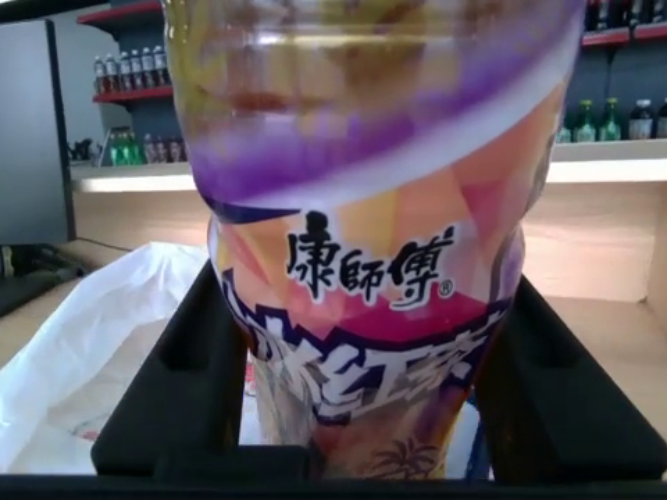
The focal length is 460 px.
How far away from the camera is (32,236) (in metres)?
0.609

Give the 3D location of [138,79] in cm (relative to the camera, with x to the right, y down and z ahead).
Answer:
(-85.1, -74.3, 196.0)

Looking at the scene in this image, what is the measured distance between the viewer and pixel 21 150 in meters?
0.599

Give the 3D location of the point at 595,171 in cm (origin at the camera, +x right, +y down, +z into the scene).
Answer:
(24.6, -7.4, 43.4)

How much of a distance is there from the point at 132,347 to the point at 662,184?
1.901ft

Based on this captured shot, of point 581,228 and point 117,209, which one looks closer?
point 581,228

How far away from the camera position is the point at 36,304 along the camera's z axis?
685 millimetres

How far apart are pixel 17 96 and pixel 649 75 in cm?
190.0

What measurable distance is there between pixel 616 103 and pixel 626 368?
63.51 inches

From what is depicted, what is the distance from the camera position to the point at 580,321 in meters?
0.489

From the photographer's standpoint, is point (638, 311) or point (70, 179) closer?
point (638, 311)

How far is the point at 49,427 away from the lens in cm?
37.9

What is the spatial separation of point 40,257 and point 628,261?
905 mm

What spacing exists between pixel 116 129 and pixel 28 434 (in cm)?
203.5

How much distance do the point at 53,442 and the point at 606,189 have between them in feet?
1.909

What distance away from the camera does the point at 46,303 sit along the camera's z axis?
2.253 ft

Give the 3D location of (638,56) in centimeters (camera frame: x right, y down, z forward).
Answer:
(107.5, -68.5, 163.2)

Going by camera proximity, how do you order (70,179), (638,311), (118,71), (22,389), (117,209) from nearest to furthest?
(22,389) → (638,311) → (70,179) → (117,209) → (118,71)

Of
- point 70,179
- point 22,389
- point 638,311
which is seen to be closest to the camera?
point 22,389

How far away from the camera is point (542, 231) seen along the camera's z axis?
0.537 m

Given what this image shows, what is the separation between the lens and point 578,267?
53.6 centimetres

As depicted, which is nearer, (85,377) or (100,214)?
(85,377)

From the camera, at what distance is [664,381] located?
38.4cm
